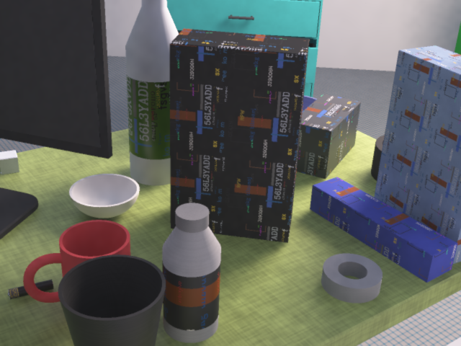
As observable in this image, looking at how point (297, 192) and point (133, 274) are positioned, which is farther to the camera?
point (297, 192)

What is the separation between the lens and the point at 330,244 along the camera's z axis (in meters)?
0.751

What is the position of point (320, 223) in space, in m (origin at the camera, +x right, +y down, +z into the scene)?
(0.115, 0.064, 0.794)

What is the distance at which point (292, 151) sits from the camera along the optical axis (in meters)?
0.695

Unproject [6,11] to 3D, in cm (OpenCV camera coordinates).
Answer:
(-21.6, -15.6, 60.0)

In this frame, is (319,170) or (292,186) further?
(319,170)

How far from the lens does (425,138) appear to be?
72.4 cm

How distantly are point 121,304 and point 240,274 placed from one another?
16.0cm

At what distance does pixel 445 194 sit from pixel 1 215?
1.733 ft

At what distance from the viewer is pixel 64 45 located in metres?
0.596

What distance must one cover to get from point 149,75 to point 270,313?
1.119ft

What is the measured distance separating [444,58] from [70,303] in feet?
1.592

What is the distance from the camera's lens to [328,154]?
883mm

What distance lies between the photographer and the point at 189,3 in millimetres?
2451

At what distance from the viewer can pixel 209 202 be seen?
2.435 feet

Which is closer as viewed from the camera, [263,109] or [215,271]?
[215,271]

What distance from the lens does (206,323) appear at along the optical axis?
23.11 inches
